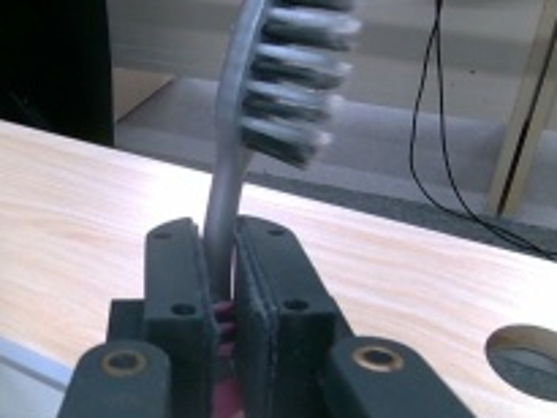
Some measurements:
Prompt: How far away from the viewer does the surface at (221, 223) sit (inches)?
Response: Around 3.9 in.

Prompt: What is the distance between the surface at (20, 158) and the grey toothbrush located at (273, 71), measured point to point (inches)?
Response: That's roughly 17.9 in.

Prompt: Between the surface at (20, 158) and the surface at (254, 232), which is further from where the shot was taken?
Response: Farther: the surface at (20, 158)

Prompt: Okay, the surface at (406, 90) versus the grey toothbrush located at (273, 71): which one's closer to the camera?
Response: Pretty sure it's the grey toothbrush located at (273, 71).

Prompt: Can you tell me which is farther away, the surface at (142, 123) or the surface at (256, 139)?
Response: That's the surface at (142, 123).

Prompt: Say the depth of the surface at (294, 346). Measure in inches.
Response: The surface at (294, 346) sits about 3.1 in away.

